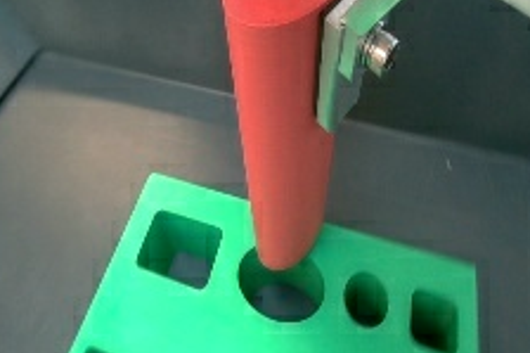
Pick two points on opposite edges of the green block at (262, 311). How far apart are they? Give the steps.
Actual size: about 23.9 cm
Opposite edges: (88, 311), (476, 311)
Size in pixels = 476 - 88 = 388 px
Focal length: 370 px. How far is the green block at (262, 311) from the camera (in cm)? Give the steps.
Distance from the camera = focal length * actual size / size in pixels = 370 * 23.9 / 388 = 22.8 cm
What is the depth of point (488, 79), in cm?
29.9
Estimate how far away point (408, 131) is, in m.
0.345
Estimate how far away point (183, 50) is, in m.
0.380
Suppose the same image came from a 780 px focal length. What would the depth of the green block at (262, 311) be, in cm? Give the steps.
Distance from the camera = focal length * actual size / size in pixels = 780 * 23.9 / 388 = 48.0 cm
